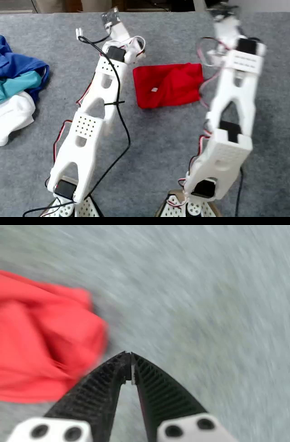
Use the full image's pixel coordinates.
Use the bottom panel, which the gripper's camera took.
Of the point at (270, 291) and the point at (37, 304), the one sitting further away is the point at (270, 291).
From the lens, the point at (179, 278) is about 25 centimetres away.
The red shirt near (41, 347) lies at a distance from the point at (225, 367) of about 22 centimetres.
